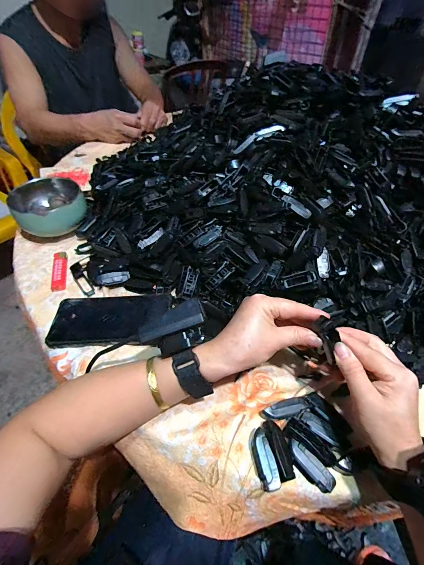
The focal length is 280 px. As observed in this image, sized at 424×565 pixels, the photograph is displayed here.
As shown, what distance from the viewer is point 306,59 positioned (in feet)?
7.15

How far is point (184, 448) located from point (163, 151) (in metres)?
0.48

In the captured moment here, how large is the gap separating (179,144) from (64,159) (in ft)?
1.28

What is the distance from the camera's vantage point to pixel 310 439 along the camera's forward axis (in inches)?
11.84

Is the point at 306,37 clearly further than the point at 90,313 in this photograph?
Yes

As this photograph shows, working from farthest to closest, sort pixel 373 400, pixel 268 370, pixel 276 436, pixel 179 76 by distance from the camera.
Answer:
pixel 179 76 > pixel 268 370 > pixel 276 436 > pixel 373 400

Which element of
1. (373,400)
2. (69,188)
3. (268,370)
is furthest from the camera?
(69,188)

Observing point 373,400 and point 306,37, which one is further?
point 306,37

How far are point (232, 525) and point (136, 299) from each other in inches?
11.73

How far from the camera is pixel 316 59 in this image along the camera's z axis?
6.935ft

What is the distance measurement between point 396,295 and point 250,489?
1.032 ft

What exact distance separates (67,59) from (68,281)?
90.3cm

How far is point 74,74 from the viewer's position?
37.21 inches

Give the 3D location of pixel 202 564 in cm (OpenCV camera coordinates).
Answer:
(-1.1, 32.7, 32.4)

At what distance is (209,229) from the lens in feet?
1.42

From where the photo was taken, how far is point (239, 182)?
16.86 inches

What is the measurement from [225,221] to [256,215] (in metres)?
0.05

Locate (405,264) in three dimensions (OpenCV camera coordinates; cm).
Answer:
(28.3, -2.6, 40.6)

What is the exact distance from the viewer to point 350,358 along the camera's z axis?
10.75 inches

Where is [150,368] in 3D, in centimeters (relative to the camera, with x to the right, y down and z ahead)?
(-6.3, 8.8, 28.7)

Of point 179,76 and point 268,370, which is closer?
point 268,370

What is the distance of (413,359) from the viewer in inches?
14.26

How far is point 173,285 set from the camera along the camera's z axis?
0.42 m
